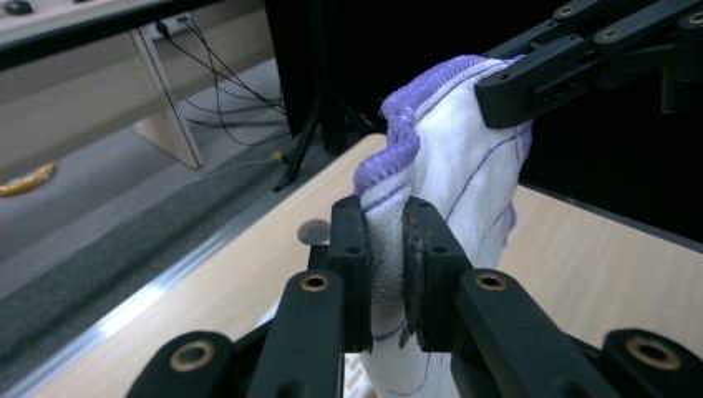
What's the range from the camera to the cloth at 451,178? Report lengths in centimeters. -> Close to 12.1 centimeters.
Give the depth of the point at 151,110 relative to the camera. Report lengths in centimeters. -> I'd say 144.4 centimeters.
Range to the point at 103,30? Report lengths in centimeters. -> The point at 103,30 sits about 82.0 centimeters away.
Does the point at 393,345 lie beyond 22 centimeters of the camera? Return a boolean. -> false
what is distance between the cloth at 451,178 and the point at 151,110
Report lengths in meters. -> It comes to 1.606 meters.
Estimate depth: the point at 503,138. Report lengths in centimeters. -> It's roughly 14.0 centimeters from the lens.
